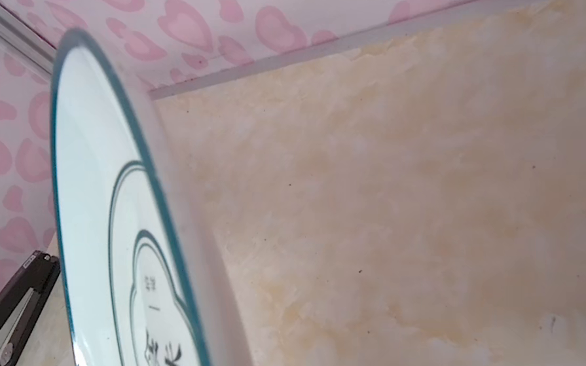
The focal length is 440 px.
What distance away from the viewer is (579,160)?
10.32 inches

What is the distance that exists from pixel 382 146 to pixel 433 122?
4.0 cm

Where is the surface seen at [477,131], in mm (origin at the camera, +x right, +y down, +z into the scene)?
(123, -30, 310)

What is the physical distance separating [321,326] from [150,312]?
0.184 m

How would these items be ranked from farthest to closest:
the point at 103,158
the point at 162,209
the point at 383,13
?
the point at 383,13, the point at 103,158, the point at 162,209

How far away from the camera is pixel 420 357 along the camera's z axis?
255 mm

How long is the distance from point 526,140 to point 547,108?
0.075 ft

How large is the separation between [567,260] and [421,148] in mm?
121

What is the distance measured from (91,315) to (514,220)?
0.777 ft

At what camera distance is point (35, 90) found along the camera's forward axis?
0.699m

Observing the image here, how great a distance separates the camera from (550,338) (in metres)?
0.225

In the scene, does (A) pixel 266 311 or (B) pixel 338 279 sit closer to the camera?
(B) pixel 338 279

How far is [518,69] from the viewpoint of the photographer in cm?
31.6

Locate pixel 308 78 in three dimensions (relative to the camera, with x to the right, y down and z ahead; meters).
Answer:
(0.014, -0.092, 0.446)

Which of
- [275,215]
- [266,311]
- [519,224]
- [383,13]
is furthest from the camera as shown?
[383,13]

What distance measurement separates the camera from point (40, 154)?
70.2cm

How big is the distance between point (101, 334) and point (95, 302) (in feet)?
0.047

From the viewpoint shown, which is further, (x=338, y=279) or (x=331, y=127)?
(x=331, y=127)

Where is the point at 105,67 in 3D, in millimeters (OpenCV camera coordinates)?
(-37, -21, 88)

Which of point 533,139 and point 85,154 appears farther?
point 533,139

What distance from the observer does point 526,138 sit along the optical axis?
287mm

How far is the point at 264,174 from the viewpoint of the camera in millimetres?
417

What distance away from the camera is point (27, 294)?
0.560 metres
